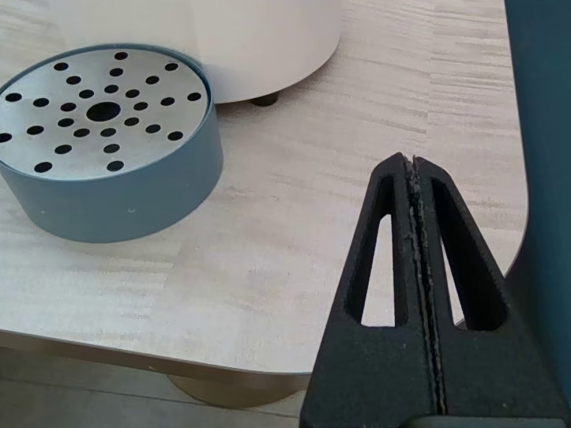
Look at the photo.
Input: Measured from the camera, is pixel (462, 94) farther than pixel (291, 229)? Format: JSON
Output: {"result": true}
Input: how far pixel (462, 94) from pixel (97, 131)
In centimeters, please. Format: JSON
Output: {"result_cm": 26.4}
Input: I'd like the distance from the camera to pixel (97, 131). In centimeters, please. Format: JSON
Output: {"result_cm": 29.5}
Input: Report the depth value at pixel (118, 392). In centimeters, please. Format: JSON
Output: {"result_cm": 109.4}
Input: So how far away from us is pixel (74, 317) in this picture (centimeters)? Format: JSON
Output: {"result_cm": 27.4}
